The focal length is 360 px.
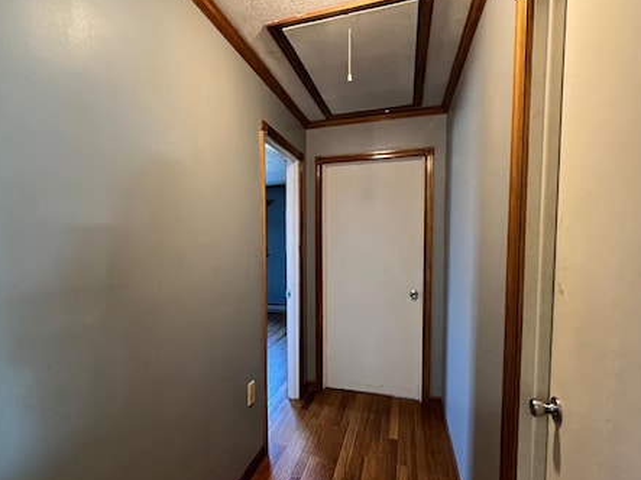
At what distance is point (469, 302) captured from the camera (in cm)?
187

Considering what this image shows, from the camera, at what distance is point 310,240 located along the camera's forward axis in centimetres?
313

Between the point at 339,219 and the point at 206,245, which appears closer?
the point at 206,245

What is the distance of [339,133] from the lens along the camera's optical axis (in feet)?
10.2

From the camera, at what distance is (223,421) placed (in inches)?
63.4

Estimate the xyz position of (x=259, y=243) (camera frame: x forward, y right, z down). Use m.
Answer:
(2.11, -0.38, 0.03)

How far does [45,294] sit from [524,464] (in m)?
1.34

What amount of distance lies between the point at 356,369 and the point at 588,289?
2466mm

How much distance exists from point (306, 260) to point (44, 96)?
2.41 metres

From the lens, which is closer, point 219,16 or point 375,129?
point 219,16

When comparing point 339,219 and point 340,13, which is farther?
point 339,219

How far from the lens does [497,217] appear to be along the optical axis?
137cm

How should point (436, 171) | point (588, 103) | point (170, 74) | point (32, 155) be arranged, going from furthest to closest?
point (436, 171) → point (170, 74) → point (588, 103) → point (32, 155)

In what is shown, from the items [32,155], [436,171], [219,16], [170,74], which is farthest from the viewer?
[436,171]

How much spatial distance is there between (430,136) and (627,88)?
2.31m

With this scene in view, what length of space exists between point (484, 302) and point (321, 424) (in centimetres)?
161

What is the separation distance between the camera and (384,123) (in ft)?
10.0

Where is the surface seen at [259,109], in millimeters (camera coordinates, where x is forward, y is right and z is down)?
(2167, -379, -754)

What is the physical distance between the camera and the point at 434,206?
2983 mm

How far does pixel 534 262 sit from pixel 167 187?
3.84ft

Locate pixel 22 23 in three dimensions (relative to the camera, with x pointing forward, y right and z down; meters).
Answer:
(0.77, -0.67, -0.48)

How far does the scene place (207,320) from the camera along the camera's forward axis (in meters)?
1.51

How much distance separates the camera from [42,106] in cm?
80
